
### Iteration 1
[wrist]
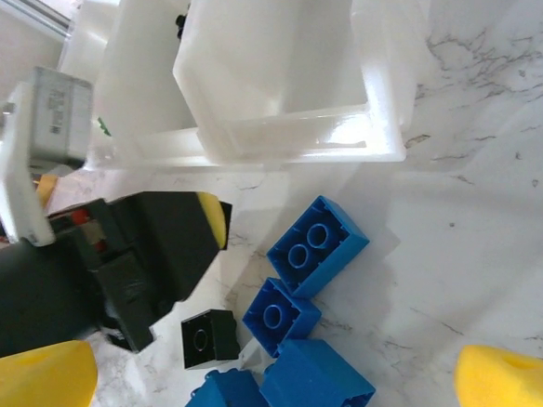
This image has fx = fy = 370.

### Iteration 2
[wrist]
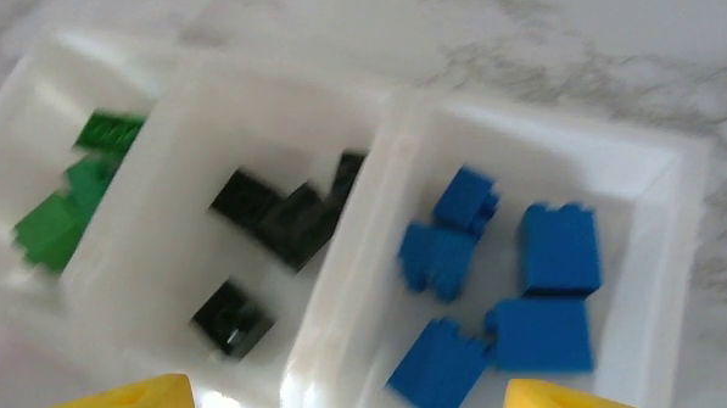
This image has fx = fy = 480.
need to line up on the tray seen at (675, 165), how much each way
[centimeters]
I'd say 12.9 cm to the right and 1.2 cm up.
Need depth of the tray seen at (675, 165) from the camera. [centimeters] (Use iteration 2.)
Around 18.9 cm.
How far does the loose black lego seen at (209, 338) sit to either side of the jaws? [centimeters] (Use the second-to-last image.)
Close to 4.1 cm to the left.
